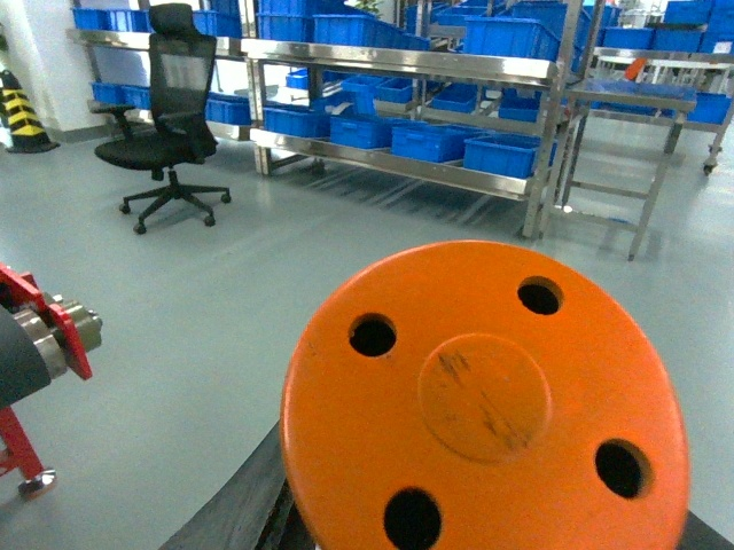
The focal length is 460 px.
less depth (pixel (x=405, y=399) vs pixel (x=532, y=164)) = Pixel (x=405, y=399).
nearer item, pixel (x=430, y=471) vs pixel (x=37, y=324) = Pixel (x=430, y=471).
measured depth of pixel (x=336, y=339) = 8.1 cm.
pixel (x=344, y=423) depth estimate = 7.4 cm.
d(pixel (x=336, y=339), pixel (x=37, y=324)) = 56.8 cm.
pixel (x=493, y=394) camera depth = 7.4 cm.
